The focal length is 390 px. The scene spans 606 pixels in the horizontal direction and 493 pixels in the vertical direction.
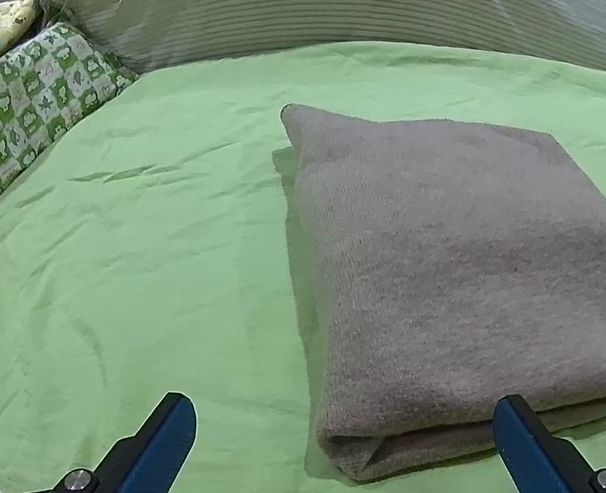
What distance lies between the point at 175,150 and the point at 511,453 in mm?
423

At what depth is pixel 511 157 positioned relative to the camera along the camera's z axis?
24.5 cm

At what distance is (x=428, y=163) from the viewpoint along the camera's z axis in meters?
0.233

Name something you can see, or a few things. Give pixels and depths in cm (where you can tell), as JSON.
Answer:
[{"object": "grey-brown garment", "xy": [479, 267], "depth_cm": 17.5}, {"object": "green checked pillow", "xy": [13, 113]}, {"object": "lime-green sheet", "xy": [109, 267], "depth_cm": 28.3}]

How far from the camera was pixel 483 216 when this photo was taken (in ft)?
0.634

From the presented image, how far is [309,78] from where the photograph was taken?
1.676ft

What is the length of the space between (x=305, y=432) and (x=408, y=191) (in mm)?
138

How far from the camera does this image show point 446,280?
0.172 metres

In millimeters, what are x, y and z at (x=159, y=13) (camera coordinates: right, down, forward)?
(-248, -394, 548)

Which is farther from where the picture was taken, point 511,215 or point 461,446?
point 511,215

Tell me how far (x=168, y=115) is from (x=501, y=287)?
1.553ft

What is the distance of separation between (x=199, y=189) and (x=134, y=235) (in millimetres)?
74

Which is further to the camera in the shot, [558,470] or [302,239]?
[302,239]

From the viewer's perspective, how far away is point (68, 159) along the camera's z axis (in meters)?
0.473

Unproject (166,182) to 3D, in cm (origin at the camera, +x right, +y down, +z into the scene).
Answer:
(-13.5, -6.4, 37.0)

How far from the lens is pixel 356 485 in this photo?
0.145 meters

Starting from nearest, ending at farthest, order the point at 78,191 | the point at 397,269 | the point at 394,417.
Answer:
1. the point at 394,417
2. the point at 397,269
3. the point at 78,191

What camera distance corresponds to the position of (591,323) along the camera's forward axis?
0.497 feet
